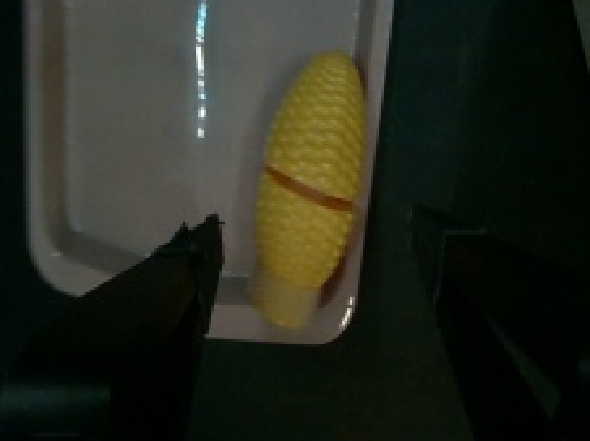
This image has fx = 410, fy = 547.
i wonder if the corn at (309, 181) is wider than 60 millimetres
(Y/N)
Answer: N
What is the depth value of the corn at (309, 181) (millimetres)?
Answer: 142 millimetres
